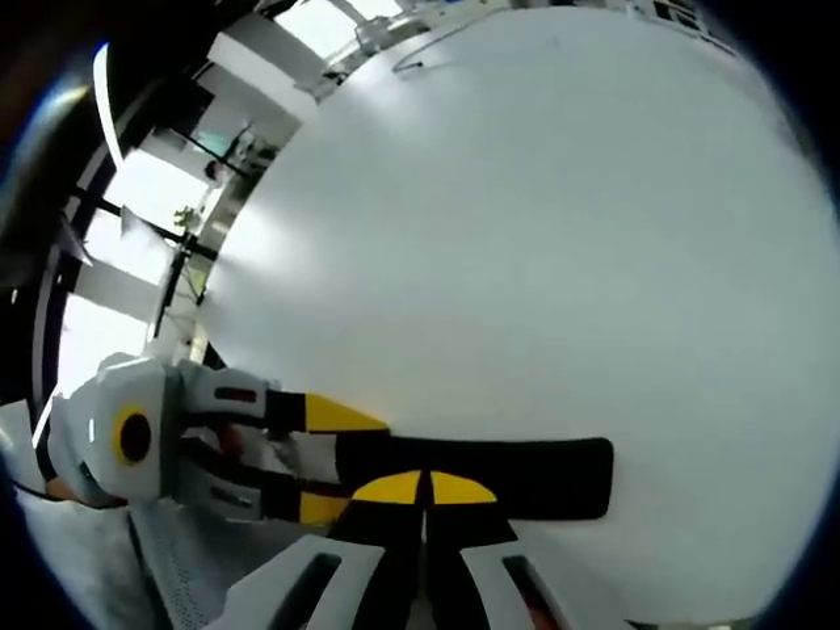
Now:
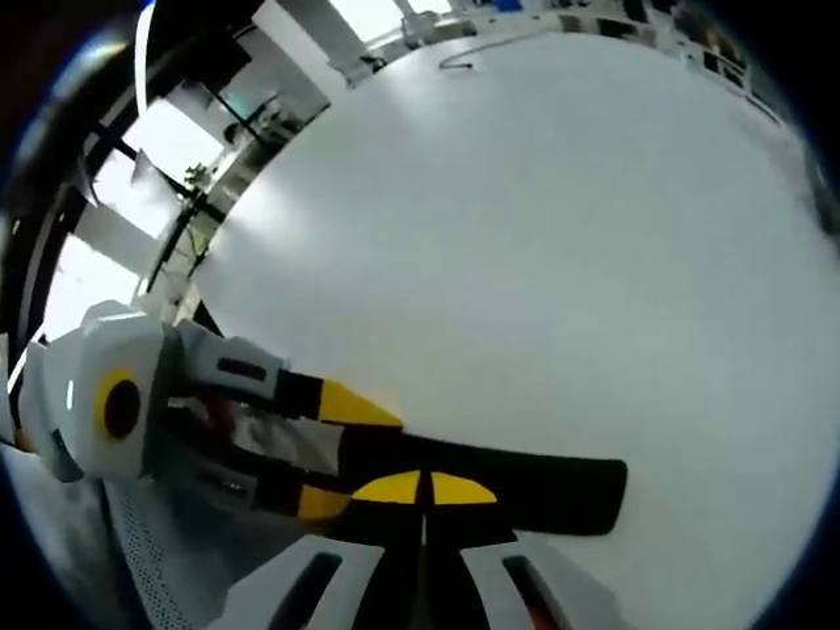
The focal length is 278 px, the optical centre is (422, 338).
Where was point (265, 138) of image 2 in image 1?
[245, 170]
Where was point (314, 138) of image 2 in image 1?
[289, 161]
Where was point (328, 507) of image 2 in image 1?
[330, 511]
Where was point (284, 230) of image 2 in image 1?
[273, 256]
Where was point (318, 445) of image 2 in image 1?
[318, 456]
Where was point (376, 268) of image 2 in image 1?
[354, 282]
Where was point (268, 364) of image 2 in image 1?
[257, 387]
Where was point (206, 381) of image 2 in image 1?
[206, 409]
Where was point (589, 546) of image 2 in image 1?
[585, 529]
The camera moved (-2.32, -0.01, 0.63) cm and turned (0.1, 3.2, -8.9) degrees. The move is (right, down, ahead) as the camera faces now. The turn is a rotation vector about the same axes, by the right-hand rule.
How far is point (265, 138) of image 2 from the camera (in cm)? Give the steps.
In image 1: (245, 170)
Lens distortion: too large to triangulate
Depth ≈ 142.5 cm
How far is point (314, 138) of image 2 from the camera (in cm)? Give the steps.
In image 1: (289, 161)
Lens distortion: too large to triangulate
Depth ≈ 46.2 cm
